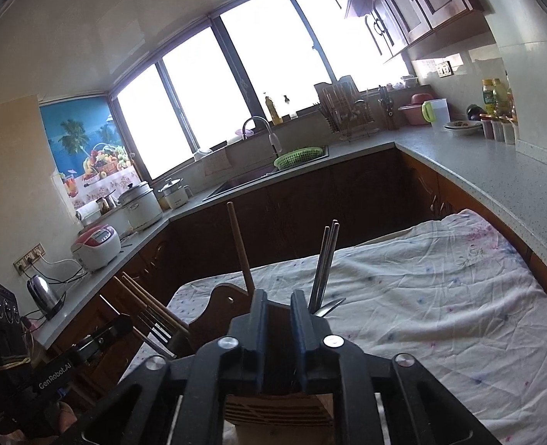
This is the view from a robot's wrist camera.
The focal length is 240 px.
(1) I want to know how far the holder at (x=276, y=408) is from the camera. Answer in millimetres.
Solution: about 157 mm
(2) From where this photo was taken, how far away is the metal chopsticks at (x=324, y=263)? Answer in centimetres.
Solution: about 15.7 cm
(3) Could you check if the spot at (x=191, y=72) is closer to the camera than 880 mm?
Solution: nope
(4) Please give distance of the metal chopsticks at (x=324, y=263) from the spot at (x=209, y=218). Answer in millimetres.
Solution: about 1313 mm
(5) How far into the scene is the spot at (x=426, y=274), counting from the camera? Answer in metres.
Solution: about 0.321 m
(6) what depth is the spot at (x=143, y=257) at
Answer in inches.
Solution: about 47.0 in
